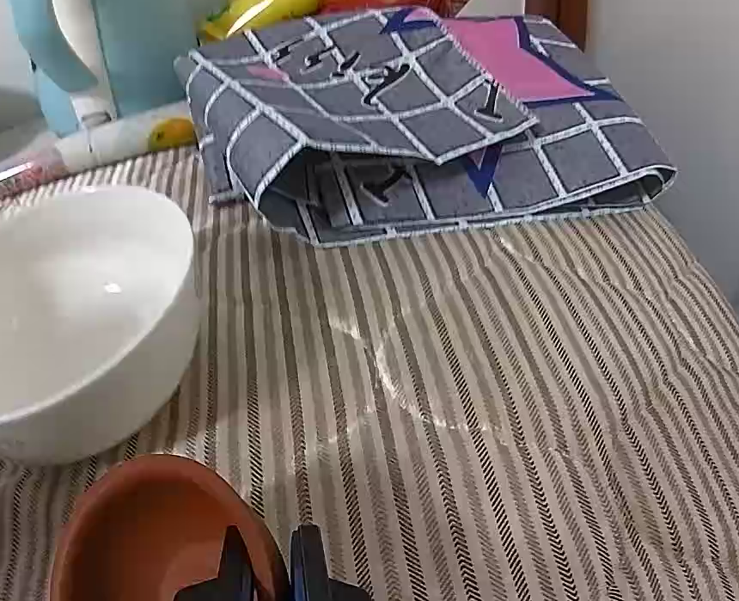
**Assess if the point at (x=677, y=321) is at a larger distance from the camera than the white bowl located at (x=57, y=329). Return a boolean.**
true

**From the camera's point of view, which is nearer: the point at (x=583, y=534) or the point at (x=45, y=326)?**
the point at (x=583, y=534)

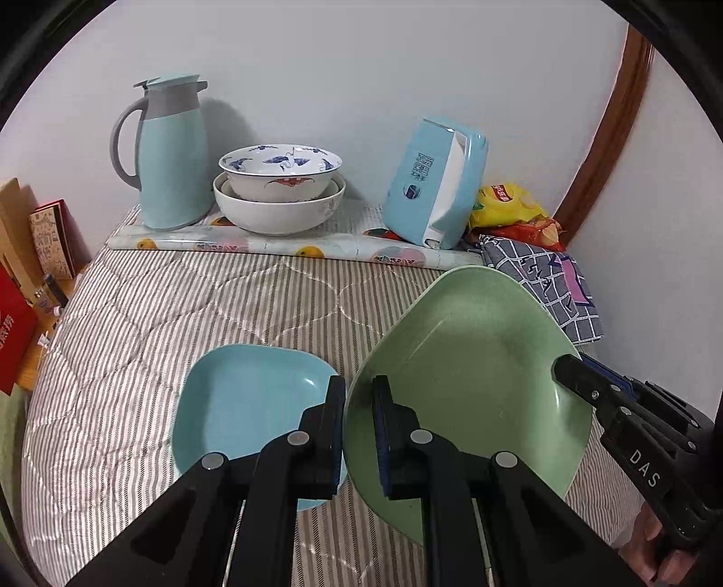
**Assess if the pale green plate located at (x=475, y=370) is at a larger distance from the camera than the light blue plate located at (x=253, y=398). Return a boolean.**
false

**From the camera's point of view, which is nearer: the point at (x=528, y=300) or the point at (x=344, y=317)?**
the point at (x=528, y=300)

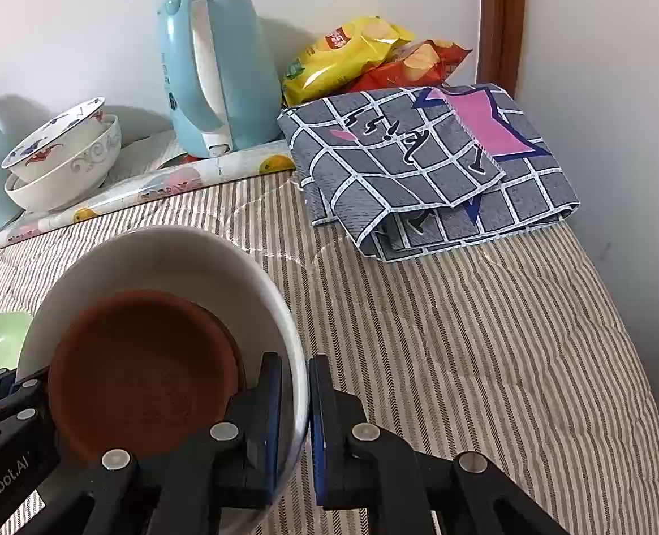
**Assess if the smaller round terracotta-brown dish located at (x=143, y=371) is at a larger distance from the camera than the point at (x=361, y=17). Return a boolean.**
false

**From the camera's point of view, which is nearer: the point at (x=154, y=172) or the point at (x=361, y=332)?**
the point at (x=361, y=332)

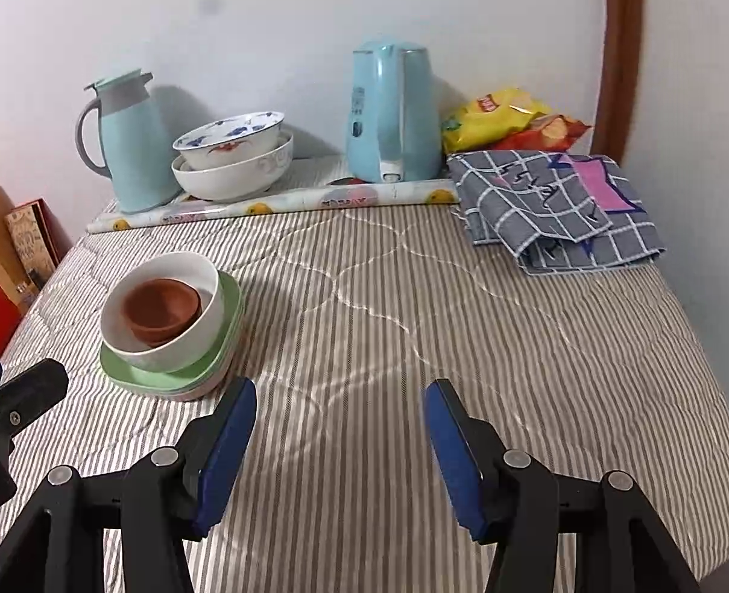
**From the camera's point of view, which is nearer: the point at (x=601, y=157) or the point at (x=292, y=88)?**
the point at (x=601, y=157)

